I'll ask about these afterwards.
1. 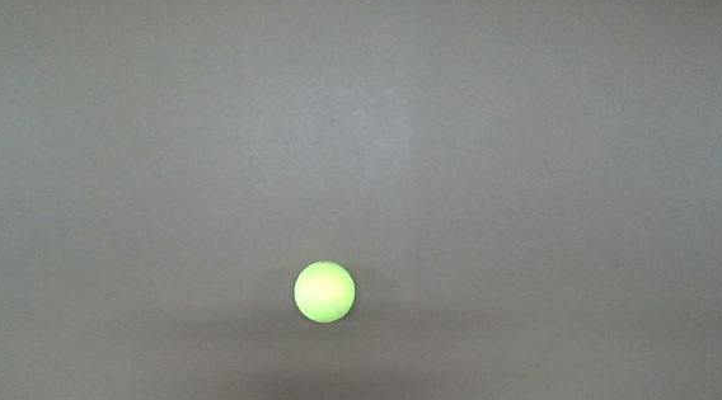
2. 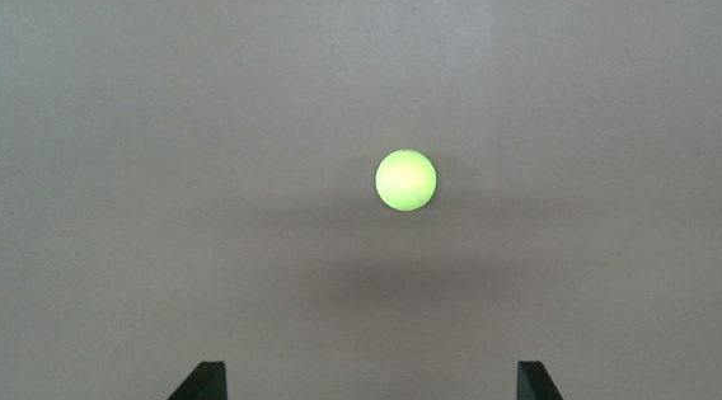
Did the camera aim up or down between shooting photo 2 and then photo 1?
Up
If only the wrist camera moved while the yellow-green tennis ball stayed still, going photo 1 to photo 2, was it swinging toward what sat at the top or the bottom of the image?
The bottom
